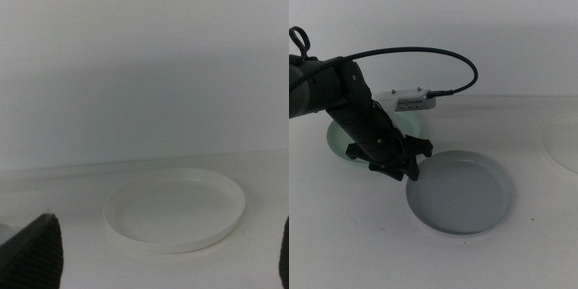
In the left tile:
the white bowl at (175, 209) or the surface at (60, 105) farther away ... surface at (60, 105)
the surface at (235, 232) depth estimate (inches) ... 16.8
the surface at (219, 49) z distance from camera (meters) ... 0.573
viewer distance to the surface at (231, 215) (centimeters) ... 45.0
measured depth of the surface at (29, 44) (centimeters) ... 59.3
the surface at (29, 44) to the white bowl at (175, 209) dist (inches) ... 14.0
